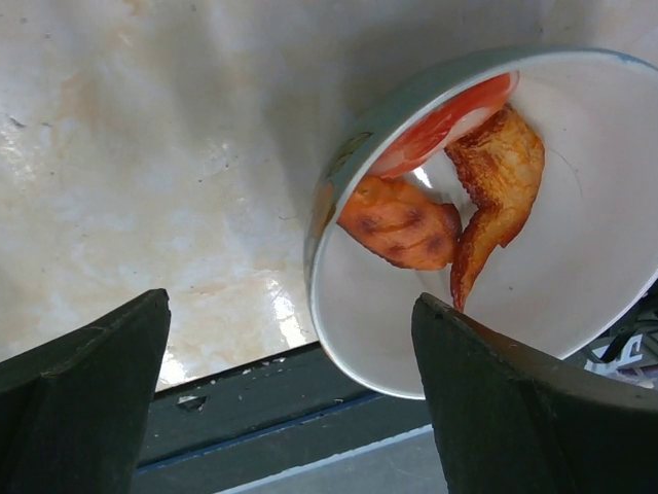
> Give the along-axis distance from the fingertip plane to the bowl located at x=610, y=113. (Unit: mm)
About 66 millimetres.
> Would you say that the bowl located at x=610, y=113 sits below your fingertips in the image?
No.
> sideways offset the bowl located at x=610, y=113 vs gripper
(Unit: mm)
Right 124 millimetres.
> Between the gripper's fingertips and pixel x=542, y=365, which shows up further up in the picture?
The gripper's fingertips.
